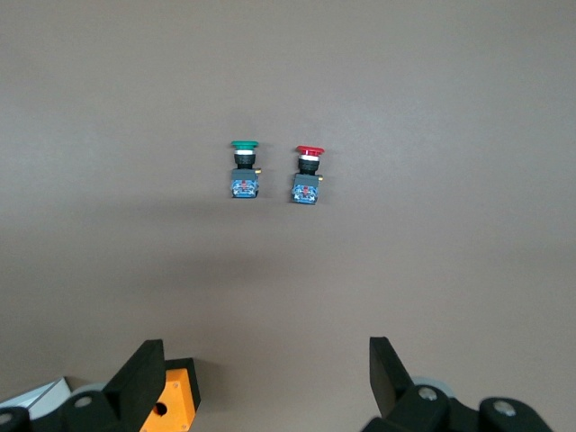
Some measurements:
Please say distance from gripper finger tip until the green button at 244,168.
Roughly 34.7 centimetres.
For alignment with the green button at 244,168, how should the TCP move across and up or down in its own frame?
Left by 4.9 centimetres; up by 8.9 centimetres.
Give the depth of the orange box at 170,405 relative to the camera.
Roughly 48.7 centimetres.
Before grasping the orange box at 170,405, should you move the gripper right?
No.
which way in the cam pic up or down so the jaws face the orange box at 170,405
Down.
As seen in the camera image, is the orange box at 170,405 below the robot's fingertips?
Yes.
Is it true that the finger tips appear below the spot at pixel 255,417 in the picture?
No.
